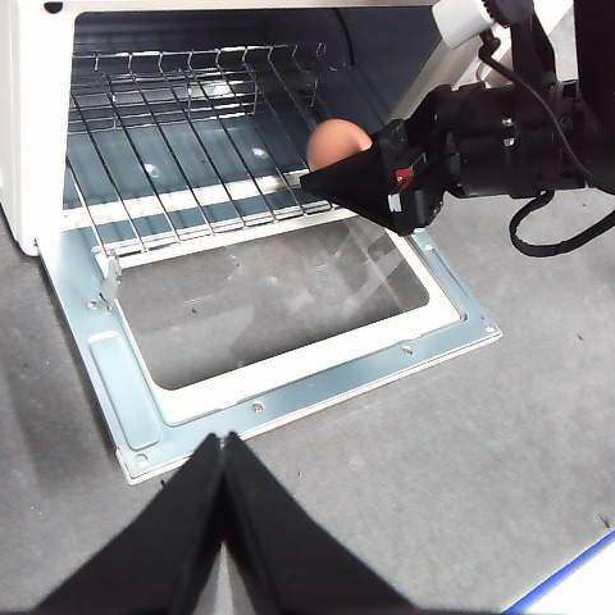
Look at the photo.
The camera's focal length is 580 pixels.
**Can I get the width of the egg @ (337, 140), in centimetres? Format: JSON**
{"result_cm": 4.3}

